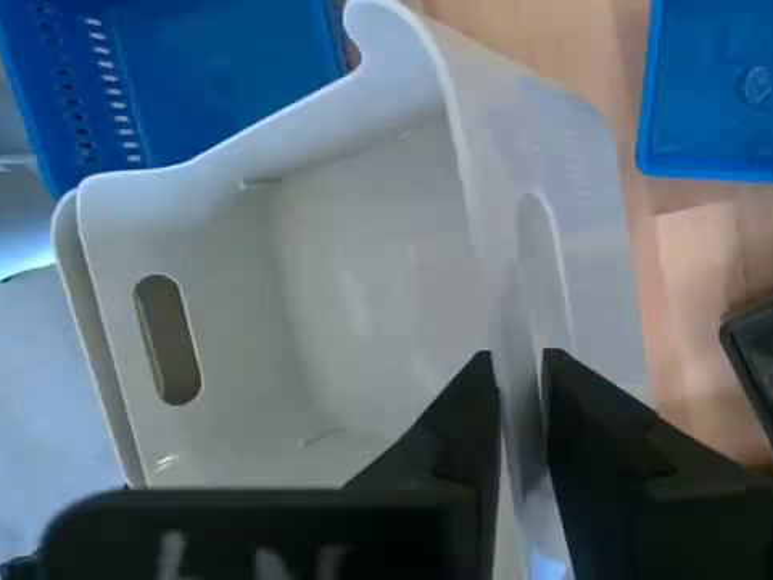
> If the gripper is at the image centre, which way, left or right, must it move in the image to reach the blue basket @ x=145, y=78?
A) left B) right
A) left
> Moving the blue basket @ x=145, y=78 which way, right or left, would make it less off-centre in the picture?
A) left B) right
B) right
